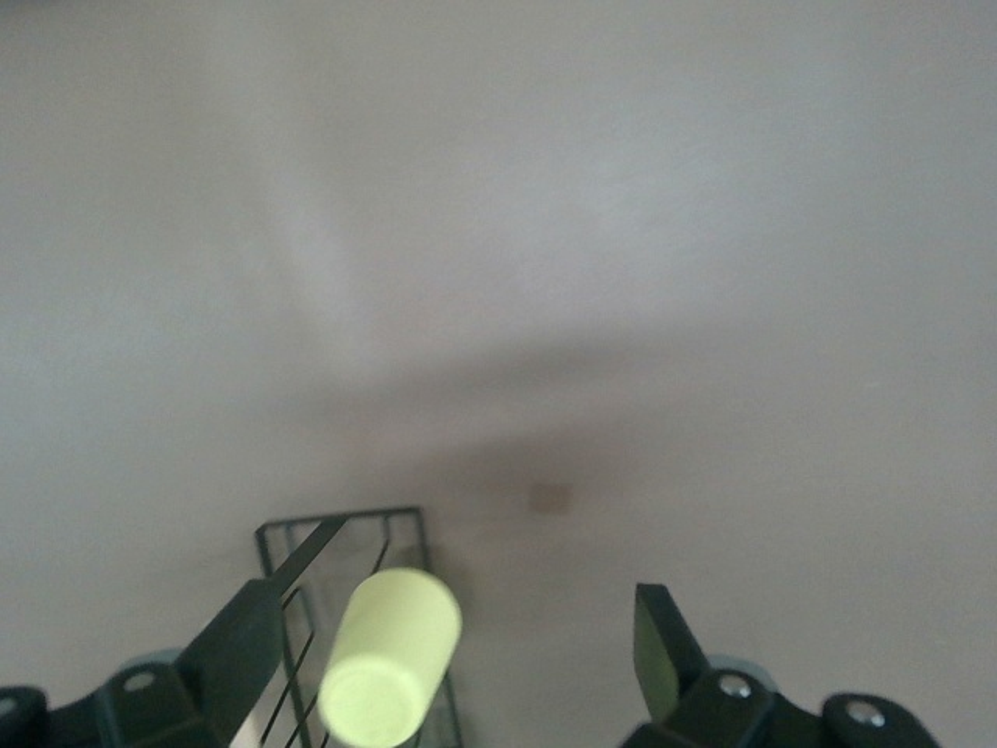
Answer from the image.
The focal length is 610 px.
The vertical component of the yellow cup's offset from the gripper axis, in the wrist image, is 83 mm down.
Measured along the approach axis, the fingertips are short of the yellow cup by 107 mm.
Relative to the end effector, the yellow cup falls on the left.
